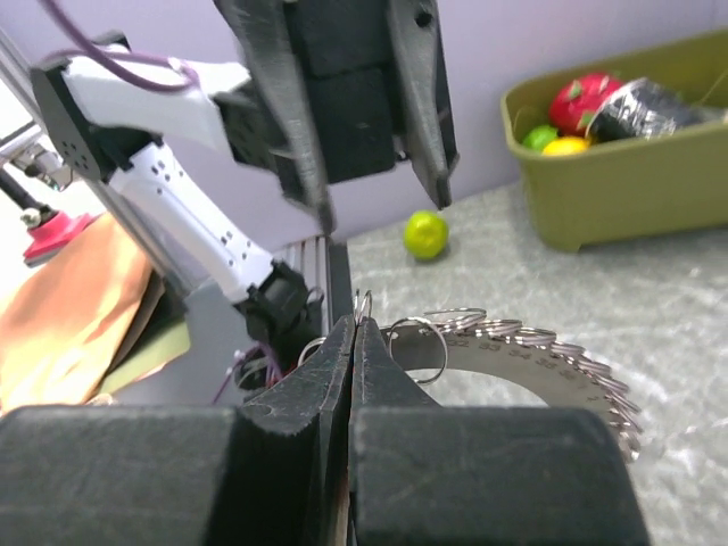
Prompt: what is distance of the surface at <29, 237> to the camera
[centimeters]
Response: 128.6 cm.

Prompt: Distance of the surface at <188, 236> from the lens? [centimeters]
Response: 50.6 cm.

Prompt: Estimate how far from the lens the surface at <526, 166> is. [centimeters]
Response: 56.5 cm.

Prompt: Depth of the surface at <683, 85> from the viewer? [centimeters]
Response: 68.2 cm.

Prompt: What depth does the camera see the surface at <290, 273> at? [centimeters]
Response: 56.8 cm.

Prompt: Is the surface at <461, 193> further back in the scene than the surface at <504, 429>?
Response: Yes.

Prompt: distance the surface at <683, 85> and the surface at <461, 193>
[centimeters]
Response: 38.0 cm.

